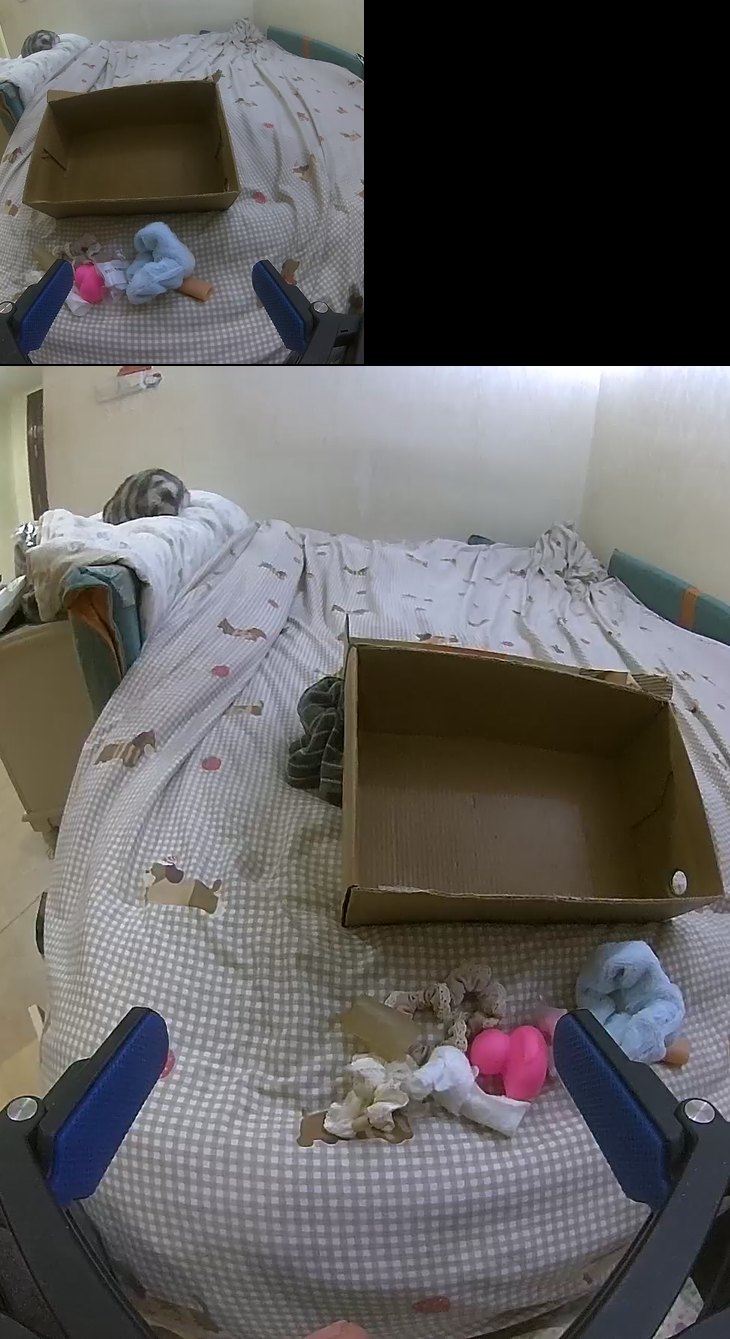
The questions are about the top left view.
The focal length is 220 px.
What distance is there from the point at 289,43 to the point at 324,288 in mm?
1476

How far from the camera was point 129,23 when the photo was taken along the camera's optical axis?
1.319 metres

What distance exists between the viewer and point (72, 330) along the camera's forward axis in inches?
6.85

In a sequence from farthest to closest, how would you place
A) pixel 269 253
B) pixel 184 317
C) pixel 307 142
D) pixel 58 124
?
pixel 307 142, pixel 58 124, pixel 269 253, pixel 184 317

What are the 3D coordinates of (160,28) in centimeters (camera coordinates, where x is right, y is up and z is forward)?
(-14.3, 123.6, 140.7)

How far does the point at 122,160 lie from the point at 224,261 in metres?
0.239

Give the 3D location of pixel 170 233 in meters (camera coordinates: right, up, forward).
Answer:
(-0.012, -0.055, 0.228)

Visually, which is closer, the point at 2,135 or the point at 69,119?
the point at 69,119

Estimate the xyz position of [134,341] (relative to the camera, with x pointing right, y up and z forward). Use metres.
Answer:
(-0.046, -0.167, 0.176)

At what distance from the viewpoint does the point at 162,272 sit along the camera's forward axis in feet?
0.650

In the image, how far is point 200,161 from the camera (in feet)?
1.197

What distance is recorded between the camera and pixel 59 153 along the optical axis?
34.0 centimetres

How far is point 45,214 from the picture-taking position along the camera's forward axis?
312 millimetres

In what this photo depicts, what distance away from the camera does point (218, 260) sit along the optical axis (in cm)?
25.3

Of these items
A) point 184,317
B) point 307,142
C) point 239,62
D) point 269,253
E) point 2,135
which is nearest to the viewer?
point 184,317

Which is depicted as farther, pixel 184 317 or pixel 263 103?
pixel 263 103

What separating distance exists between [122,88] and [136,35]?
1.532 meters

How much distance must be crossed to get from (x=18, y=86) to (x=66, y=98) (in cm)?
41.0

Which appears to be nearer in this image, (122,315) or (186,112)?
(122,315)

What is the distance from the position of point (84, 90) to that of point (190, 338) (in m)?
0.816

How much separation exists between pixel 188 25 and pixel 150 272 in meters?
1.840

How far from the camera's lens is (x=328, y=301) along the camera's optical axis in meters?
0.186

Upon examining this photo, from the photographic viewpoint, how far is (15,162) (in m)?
0.437
